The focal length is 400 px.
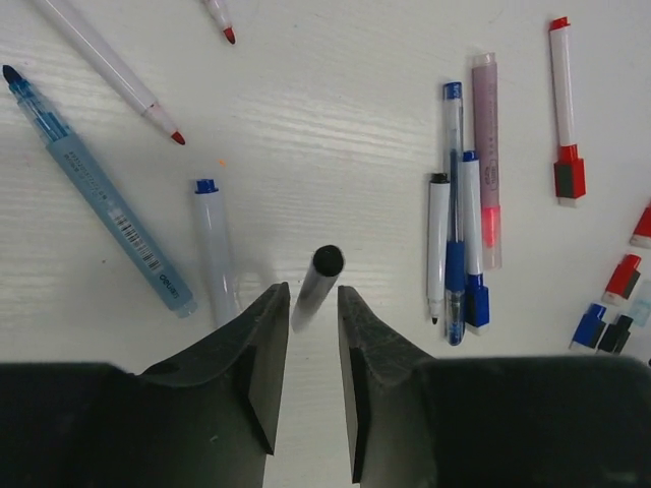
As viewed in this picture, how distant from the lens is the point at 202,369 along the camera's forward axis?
0.07 meters

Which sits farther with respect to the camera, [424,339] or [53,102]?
[424,339]

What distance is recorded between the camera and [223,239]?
171 millimetres

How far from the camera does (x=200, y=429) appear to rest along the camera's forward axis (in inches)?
2.19

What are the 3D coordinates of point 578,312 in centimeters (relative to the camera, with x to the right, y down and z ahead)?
(18.9, 4.8, 29.8)

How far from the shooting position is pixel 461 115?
20.4 centimetres

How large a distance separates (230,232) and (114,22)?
0.286ft

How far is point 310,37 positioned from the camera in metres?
0.17

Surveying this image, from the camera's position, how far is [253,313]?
4.41 inches

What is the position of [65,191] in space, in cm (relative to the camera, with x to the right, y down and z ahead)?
(-9.7, -2.1, 14.5)

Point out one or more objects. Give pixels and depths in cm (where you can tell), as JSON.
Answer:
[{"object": "black-tipped pen", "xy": [323, 268]}, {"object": "red-ended pen", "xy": [565, 102], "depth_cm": 23.1}]

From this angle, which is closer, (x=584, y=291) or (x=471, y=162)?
(x=471, y=162)

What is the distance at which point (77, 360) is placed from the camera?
162mm

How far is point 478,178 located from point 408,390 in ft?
0.65

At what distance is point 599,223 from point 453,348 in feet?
0.47

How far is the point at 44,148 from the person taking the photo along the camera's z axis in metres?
0.14

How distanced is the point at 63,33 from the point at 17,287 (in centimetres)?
9.2

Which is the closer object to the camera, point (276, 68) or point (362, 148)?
point (276, 68)
